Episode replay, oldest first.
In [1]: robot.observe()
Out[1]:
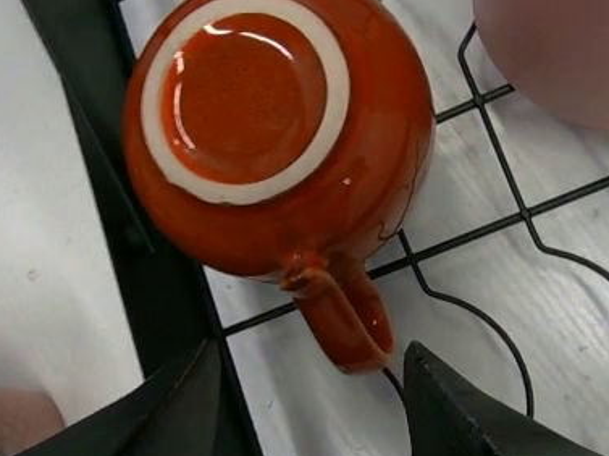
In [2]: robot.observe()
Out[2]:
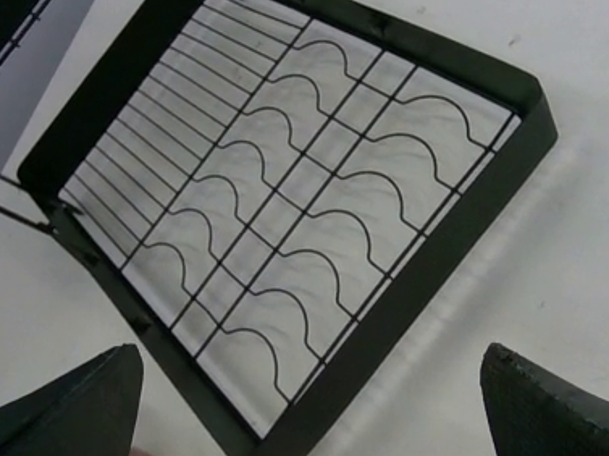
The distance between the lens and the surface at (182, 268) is 513 mm.
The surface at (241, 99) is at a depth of 560 mm.
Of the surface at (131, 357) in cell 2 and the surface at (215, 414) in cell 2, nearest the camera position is the surface at (131, 357) in cell 2.
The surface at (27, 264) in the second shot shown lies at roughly 662 mm from the camera.
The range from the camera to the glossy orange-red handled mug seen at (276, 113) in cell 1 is 145 mm.
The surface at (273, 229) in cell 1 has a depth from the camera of 147 mm.
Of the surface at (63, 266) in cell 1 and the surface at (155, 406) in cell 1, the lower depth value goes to the surface at (155, 406) in cell 1.
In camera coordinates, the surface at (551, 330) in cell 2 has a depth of 371 mm.
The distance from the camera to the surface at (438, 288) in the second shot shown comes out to 393 mm.
